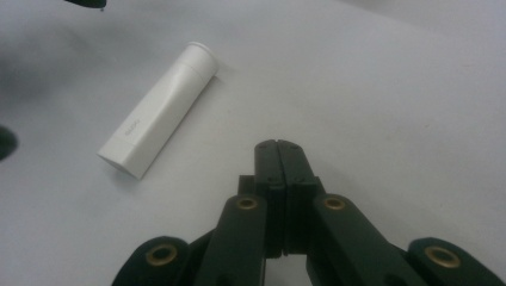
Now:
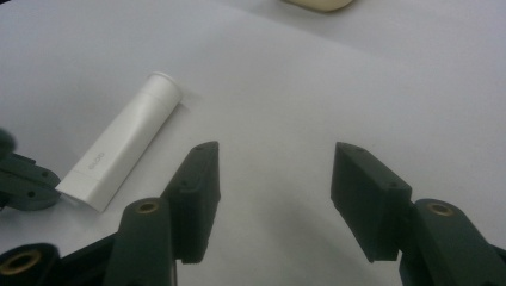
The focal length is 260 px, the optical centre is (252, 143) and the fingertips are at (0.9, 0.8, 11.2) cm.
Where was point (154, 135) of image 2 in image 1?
[190, 106]
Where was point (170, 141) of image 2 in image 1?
[205, 113]
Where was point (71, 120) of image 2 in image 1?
[108, 89]
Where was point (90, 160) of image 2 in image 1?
[127, 126]
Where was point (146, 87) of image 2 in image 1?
[183, 57]
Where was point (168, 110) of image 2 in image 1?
[204, 81]
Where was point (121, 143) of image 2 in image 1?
[159, 111]
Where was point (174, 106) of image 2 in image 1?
[210, 78]
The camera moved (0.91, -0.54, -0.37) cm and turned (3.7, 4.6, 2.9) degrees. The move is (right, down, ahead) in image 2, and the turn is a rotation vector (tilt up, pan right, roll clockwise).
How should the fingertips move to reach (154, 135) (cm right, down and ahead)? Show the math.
In image 1: (190, 106)
Lens distortion: small
Corrected for the turn = (190, 106) rotated by (-3.7, -4.6, -2.9) degrees = (167, 126)
Parallax in x = 167 − 154 = 13 px
Pixels from centre = 167 − 252 = -85 px
Depth = (focal length × move right − pixels from centre × move ahead) / parallax = (260 × 0.91 − (-85) × (-0.37)) / 13 = (236.6 − 31.45) / 13 = 205.15 / 13 = 15.8 cm
Right of the camera = (x − centre x) × depth / focal length = (154 − 252) × 15.8 / 260 = -6.0 cm
Down from the camera = (y − centre y) × depth / focal length = (135 − 143) × 15.8 / 260 = -0.5 cm
Offset = (right, down, depth) − fingertips = (-6.0, -0.5, 15.8) − (0.9, 0.8, 11.2) = (-6.9, -1.3, 4.6) cm
If I closed now, would that point be between the fingertips? no
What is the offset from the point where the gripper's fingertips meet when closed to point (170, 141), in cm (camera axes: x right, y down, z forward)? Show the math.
In image 1: (205, 113)
Lens distortion: small
Corrected for the turn = (205, 113) rotated by (-3.7, -4.6, -2.9) degrees = (182, 132)
Parallax in x = 182 − 170 = 12 px
Pixels from centre = 182 − 252 = -70 px
Depth = (focal length × move right − pixels from centre × move ahead) / parallax = (260 × 0.91 − (-70) × (-0.37)) / 12 = (236.6 − 25.9) / 12 = 210.7 / 12 = 17.6 cm
Right of the camera = (x − centre x) × depth / focal length = (170 − 252) × 17.6 / 260 = -5.6 cm
Down from the camera = (y − centre y) × depth / focal length = (141 − 143) × 17.6 / 260 = -0.1 cm
Offset = (right, down, depth) − fingertips = (-5.6, -0.1, 17.6) − (0.9, 0.8, 11.2) = (-6.5, -0.9, 6.4) cm
If I closed now, would that point be between the fingertips? no
